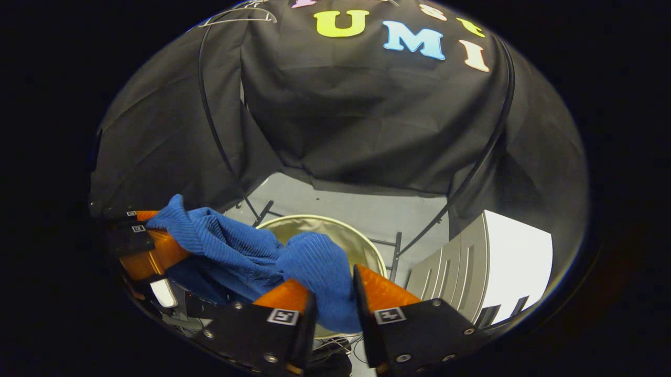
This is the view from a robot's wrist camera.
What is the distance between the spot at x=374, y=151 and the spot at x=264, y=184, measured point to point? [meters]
Close to 0.870 m.
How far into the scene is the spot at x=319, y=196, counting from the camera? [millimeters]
Approximately 1185 mm.
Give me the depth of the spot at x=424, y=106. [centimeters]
Around 72.7 cm.
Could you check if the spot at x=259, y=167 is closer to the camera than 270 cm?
yes
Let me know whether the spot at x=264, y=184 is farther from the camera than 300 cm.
no
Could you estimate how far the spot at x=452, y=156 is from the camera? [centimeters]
Depth: 90.6 cm.
